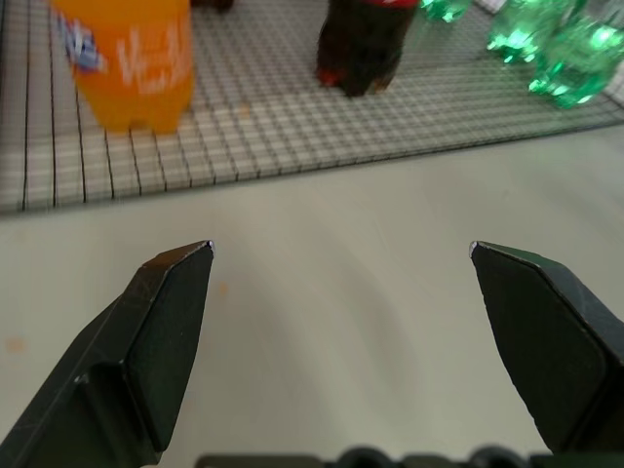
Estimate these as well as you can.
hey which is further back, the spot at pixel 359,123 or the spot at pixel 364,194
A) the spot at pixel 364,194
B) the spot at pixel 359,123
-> B)
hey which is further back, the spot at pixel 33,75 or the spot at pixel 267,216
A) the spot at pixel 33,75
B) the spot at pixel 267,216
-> A)
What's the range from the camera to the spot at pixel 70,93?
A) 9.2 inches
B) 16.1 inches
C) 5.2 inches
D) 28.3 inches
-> A)
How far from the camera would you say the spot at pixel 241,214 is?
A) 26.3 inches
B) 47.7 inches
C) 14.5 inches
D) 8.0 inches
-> D)
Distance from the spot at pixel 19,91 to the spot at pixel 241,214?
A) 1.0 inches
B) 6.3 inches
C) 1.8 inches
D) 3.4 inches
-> B)
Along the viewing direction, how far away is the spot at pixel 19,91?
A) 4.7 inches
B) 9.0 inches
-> B)
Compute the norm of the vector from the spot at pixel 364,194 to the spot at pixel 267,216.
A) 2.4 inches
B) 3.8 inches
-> A)
